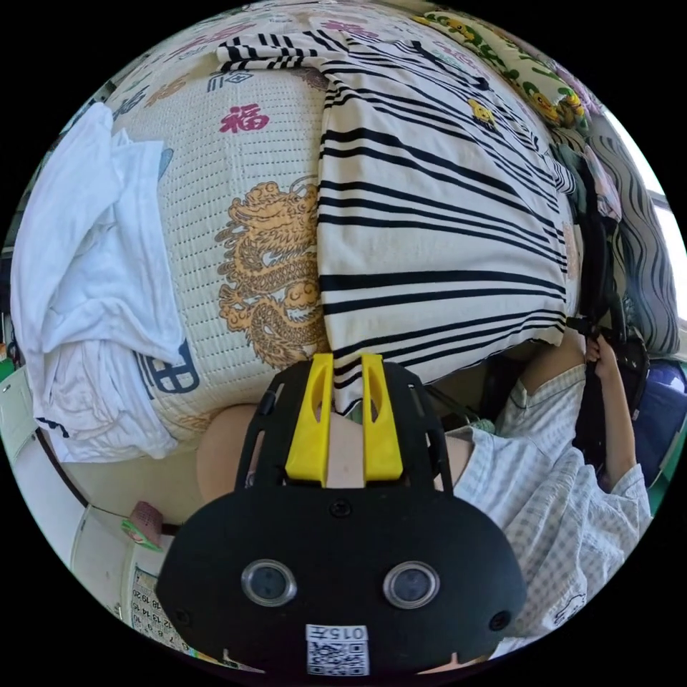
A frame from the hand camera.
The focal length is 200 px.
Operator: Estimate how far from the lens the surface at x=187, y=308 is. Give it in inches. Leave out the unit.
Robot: 5.7
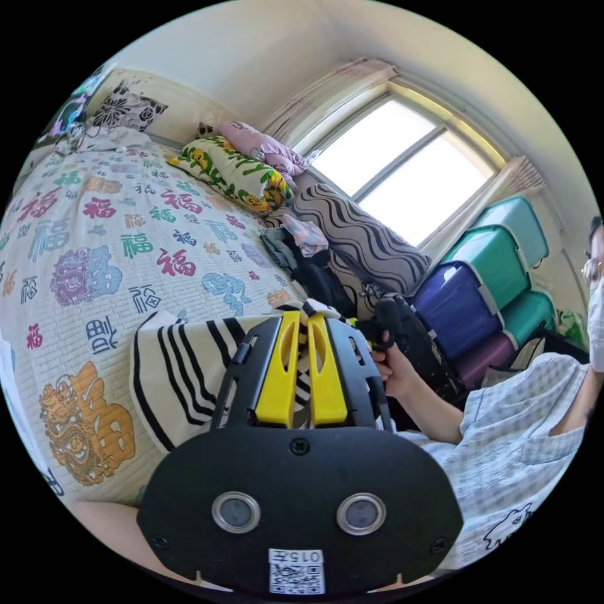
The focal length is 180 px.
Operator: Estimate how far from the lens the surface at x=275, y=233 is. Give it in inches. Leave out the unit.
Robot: 44.2
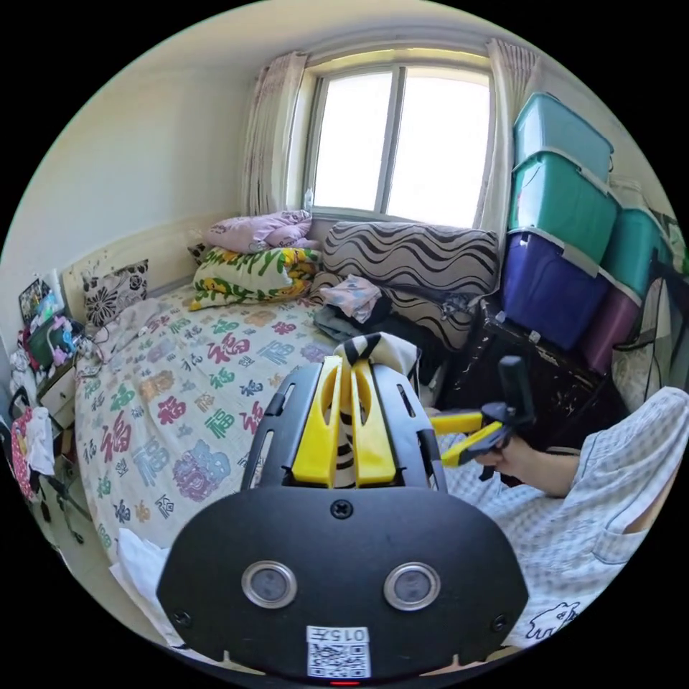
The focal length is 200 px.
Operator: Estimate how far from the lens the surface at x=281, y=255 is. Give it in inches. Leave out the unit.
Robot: 52.0
